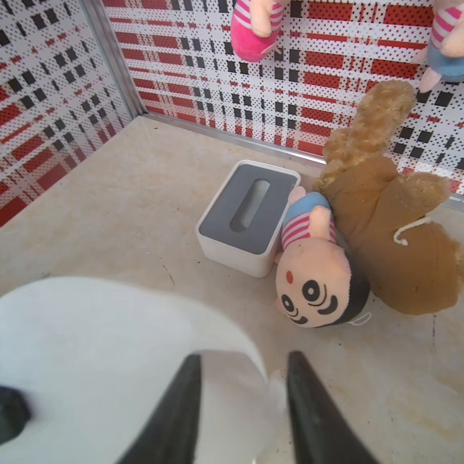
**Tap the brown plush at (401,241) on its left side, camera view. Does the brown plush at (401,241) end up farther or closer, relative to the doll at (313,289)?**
farther

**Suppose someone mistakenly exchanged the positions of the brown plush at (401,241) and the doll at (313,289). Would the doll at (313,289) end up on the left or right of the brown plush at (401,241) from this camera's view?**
right

